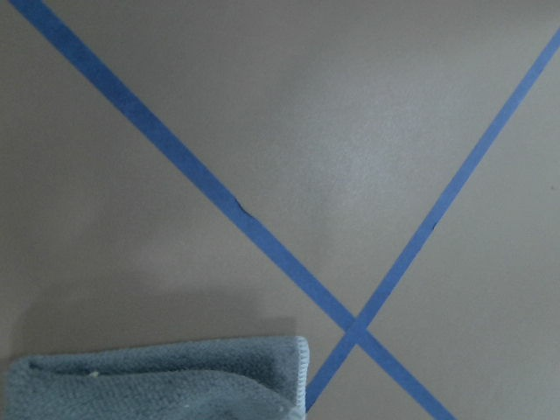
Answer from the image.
The vector from the surface at x=194, y=215 to the surface at x=13, y=273 has a length of 7.5 centimetres.
The distance between the lens and the surface at x=409, y=395 is 24.0 centimetres.
From the surface at x=65, y=245 to the surface at x=446, y=336 it is 21.9 centimetres.
